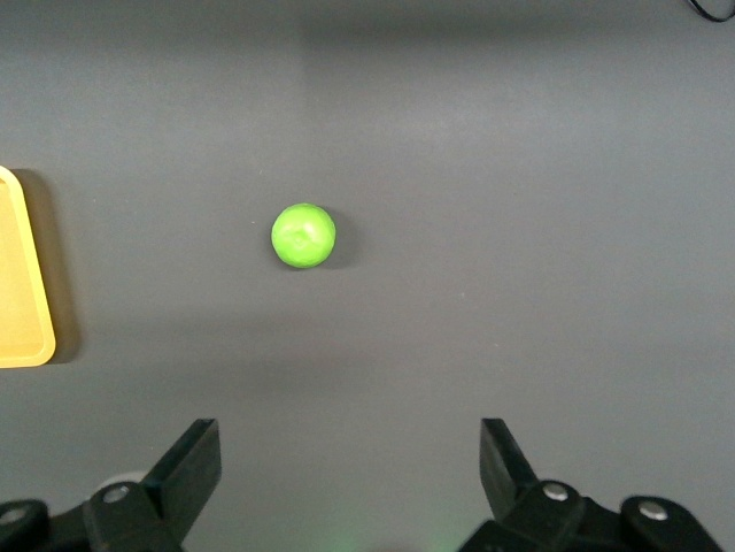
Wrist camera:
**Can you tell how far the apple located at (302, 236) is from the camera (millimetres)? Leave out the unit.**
505

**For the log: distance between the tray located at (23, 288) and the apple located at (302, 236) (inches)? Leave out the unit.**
15.9

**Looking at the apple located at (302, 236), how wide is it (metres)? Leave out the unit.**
0.076

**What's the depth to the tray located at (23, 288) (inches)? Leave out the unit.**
23.3

